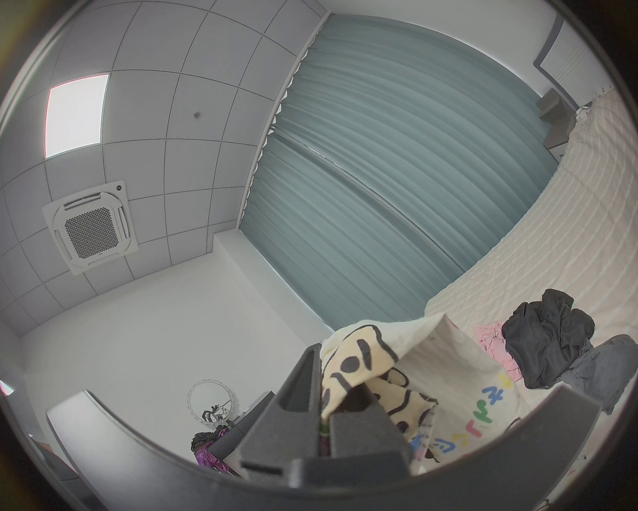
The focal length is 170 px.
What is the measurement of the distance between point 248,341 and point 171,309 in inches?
43.65

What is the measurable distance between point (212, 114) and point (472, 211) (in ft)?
8.158

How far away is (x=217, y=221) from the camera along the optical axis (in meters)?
2.347

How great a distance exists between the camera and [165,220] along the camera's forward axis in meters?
1.631

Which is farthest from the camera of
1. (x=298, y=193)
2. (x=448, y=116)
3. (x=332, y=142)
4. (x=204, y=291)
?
(x=204, y=291)

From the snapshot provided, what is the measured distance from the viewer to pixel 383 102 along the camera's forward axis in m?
1.113

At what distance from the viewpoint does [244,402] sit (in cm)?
146.6

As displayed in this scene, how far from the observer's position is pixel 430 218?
1.242m

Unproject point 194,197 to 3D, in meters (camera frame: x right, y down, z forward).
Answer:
(-1.522, -0.712, 1.765)

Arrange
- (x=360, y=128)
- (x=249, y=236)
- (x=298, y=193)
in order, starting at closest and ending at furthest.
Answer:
1. (x=360, y=128)
2. (x=298, y=193)
3. (x=249, y=236)

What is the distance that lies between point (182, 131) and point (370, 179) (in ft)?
6.040

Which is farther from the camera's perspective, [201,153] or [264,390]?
[264,390]

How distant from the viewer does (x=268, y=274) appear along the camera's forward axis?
7.967ft

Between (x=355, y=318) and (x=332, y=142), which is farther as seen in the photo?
(x=355, y=318)

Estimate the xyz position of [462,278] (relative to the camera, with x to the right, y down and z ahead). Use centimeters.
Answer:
(98.8, 15.9, 96.8)

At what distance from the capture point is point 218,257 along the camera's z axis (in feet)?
8.335

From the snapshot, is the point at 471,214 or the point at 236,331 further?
the point at 236,331

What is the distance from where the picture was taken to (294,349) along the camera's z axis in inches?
81.95

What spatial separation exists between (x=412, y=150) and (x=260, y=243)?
2.258 m

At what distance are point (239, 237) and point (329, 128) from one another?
2.066 metres

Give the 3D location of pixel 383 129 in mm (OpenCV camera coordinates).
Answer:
(552, -1066, 1205)

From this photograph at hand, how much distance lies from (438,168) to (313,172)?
118.1 centimetres

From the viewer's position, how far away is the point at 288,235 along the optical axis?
218.1 cm
